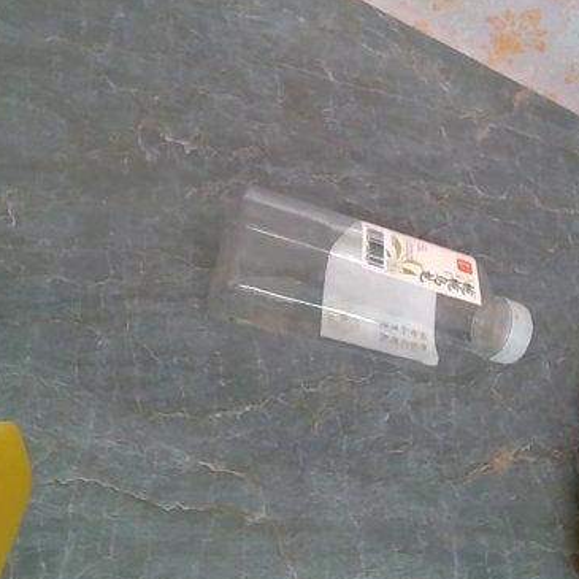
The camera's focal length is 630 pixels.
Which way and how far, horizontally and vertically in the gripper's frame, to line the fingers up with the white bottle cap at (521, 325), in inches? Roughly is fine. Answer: It's 4 in right and 6 in down in the gripper's frame.
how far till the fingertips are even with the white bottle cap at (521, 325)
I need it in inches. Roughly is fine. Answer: Roughly 10 in.
